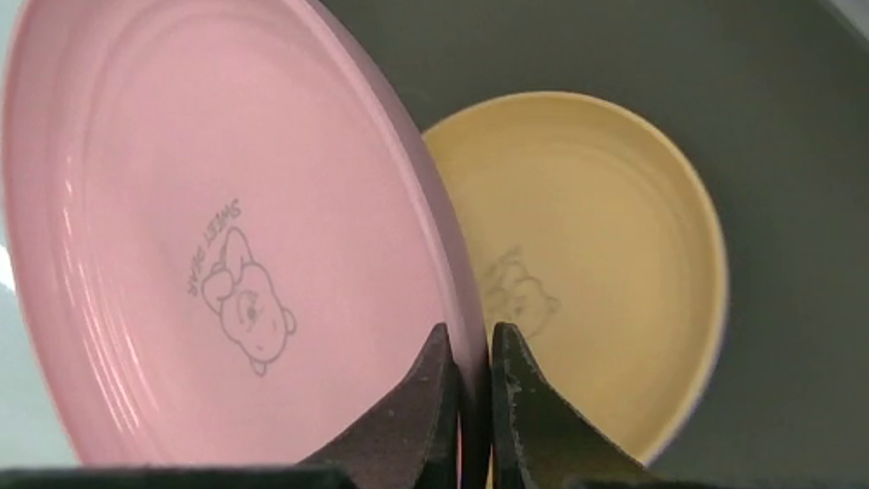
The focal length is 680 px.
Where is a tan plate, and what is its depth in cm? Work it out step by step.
Location: (588, 218)
Endpoints: (542, 92), (660, 450)
Size in pixels = sqrt((660 - 542)^2 + (450 - 92)^2) = 377 px
Real size ≈ 17.5 cm
Depth = focal length * real size / size in pixels = 680 * 17.5 / 377 = 31.6 cm
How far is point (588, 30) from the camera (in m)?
0.385
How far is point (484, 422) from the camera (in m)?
0.109
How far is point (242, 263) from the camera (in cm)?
18.7
